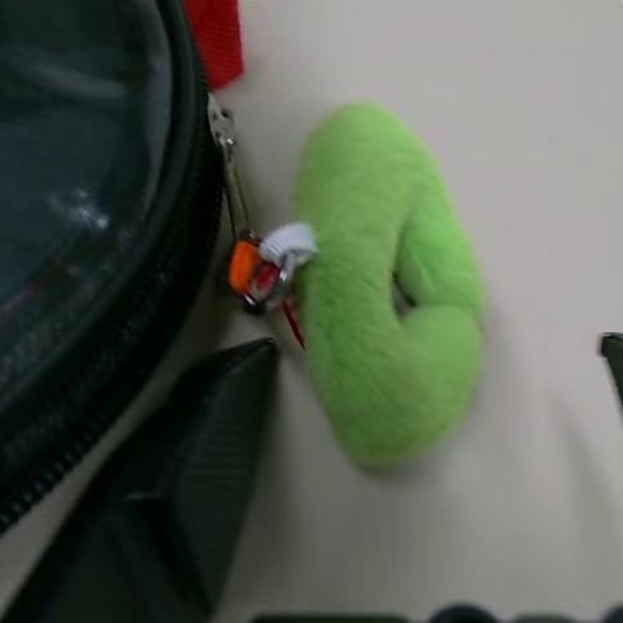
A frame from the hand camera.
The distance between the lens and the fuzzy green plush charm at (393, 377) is 9 cm.
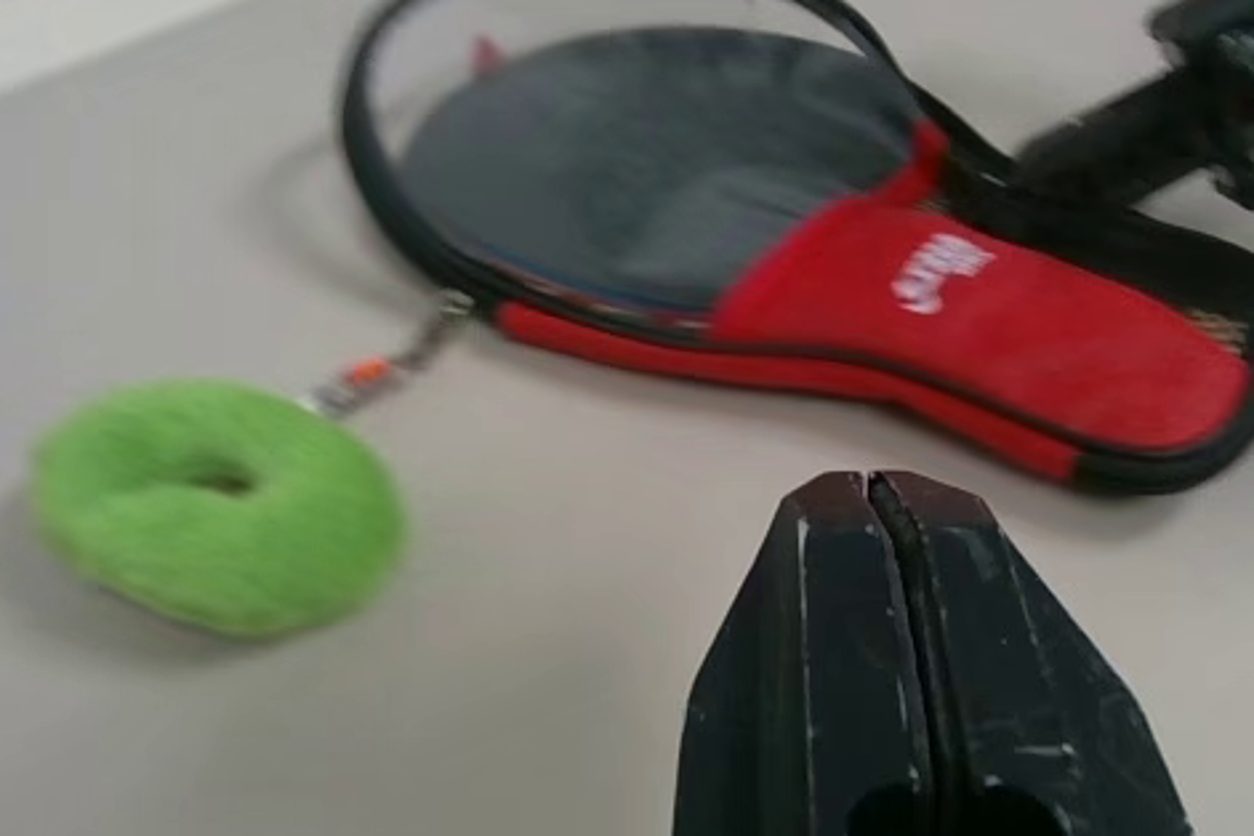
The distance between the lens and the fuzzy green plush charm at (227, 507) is 20 cm.
